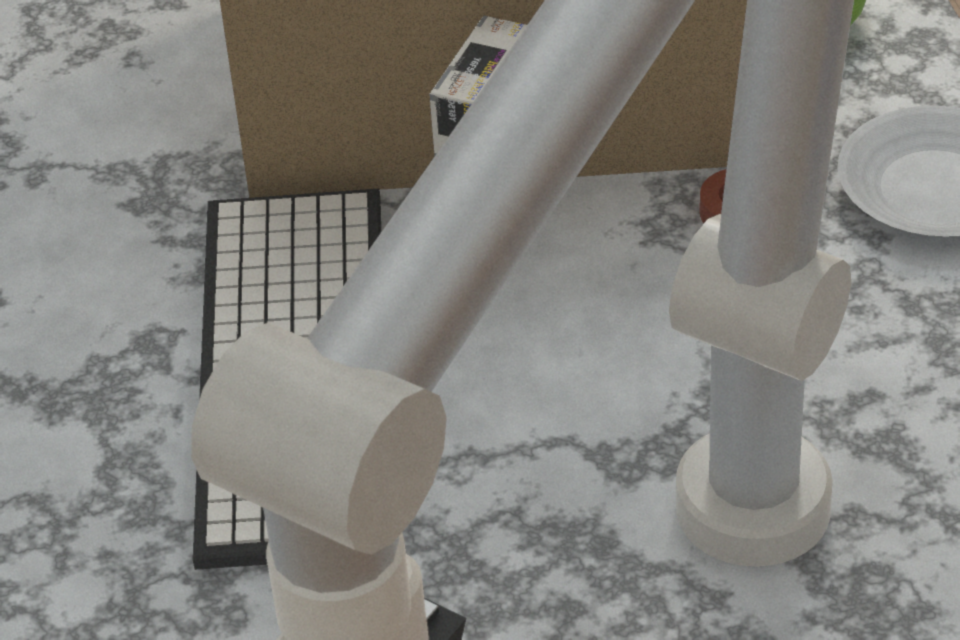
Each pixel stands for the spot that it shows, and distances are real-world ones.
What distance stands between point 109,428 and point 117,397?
0.099 feet

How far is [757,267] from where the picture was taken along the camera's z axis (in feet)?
4.904

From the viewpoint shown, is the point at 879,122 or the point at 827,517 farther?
the point at 879,122

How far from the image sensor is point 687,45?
72.74 inches

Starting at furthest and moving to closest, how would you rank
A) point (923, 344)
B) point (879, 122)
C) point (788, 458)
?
point (879, 122) → point (923, 344) → point (788, 458)

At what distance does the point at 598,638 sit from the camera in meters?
1.605

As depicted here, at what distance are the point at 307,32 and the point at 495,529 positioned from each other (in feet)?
1.312

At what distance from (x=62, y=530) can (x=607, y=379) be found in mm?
389

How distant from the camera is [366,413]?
3.537 ft

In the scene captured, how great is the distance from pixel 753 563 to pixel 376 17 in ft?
1.596

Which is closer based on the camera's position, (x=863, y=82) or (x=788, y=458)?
(x=788, y=458)

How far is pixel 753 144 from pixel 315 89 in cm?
49.9

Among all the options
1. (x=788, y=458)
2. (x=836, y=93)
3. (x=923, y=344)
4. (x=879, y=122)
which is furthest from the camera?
(x=879, y=122)

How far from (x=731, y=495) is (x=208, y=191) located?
52.7 centimetres

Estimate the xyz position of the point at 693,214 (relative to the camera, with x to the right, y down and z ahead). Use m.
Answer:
(0.159, -0.079, 1.892)

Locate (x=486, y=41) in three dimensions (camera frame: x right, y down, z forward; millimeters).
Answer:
(5, -195, 1779)

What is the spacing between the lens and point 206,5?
2.113 metres

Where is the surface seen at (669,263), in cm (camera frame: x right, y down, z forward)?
(13.9, -4.1, 185.4)

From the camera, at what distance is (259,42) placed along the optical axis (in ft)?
6.004

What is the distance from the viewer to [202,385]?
5.799 feet

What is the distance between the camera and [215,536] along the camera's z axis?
166.1 cm

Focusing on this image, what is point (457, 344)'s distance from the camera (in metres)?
1.140

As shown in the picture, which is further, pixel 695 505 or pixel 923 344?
pixel 923 344
